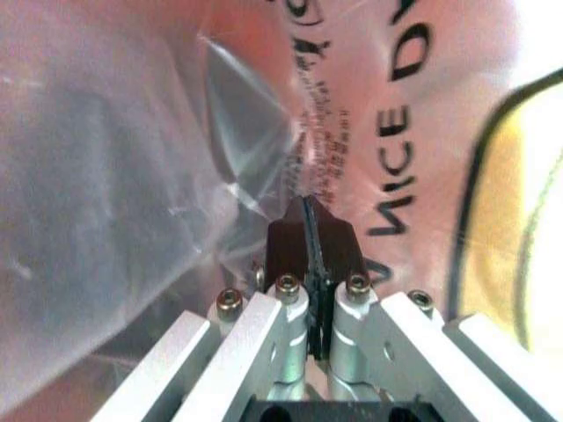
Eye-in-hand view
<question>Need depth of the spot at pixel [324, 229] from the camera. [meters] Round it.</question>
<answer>0.12</answer>
